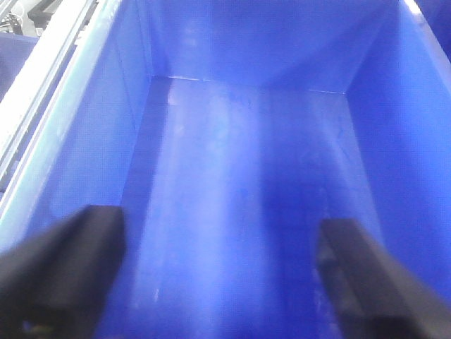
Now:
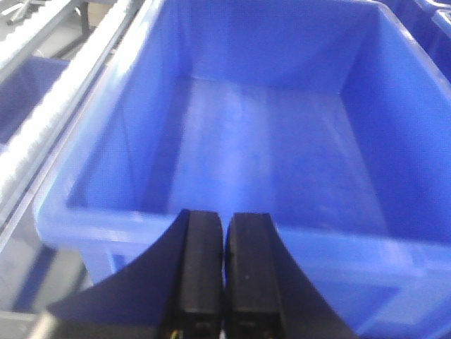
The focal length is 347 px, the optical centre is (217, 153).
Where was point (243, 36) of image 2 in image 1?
[229, 32]
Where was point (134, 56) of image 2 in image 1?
[71, 112]
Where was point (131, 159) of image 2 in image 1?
hidden
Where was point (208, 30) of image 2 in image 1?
[186, 25]
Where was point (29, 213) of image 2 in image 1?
out of view
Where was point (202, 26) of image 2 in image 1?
[178, 20]
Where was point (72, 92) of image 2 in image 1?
[28, 102]
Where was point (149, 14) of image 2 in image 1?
[100, 28]
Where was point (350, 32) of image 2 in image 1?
[361, 26]
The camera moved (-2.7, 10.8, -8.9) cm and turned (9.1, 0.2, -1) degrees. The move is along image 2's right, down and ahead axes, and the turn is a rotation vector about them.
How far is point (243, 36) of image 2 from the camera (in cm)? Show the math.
Same point in image 1: (229, 32)
Lens distortion: small
Without the rotation = (229, 32) rotated by (-9.1, -0.2, 1) degrees = (229, 91)
Parallax in y = 91 − 36 = 55 px
Pixels from centre = 91 − 153 = -62 px
Depth = (focal length × move down − pixels from centre × move ahead) / parallax = (347 × 10.8 − (-62) × (-8.9)) / 55 = (3747.6 − 551.8) / 55 = 3195.8 / 55 = 58.1 cm
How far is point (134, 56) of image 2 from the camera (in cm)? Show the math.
Same point in image 1: (71, 112)
Lens distortion: small
Without the rotation = (71, 112) rotated by (-9.1, -0.2, 1) degrees = (71, 165)
Parallax in y = 165 − 56 = 109 px
Pixels from centre = 165 − 153 = 12 px
Depth = (focal length × move down − pixels from centre × move ahead) / parallax = (347 × 10.8 − 12 × (-8.9)) / 109 = (3747.6 − (-106.8)) / 109 = 3854.4 / 109 = 35.4 cm
